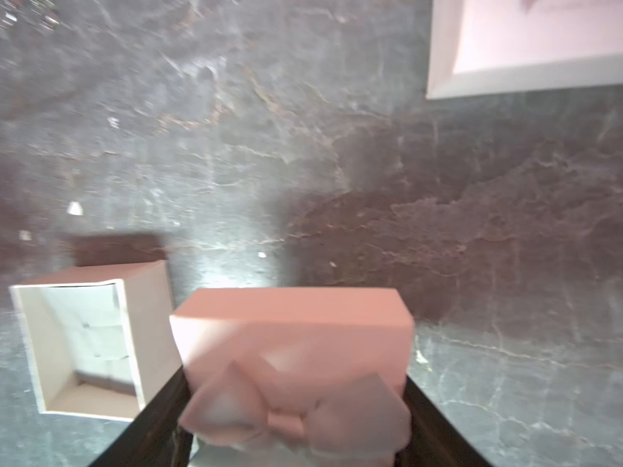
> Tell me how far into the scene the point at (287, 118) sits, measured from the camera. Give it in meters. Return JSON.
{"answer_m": 0.131}
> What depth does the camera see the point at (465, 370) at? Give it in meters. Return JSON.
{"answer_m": 0.139}
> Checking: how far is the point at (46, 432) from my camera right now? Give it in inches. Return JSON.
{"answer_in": 7.3}
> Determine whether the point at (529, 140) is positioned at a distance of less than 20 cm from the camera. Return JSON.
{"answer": true}
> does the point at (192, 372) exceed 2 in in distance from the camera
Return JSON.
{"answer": true}
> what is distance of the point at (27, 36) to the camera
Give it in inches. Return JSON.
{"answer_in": 5.5}
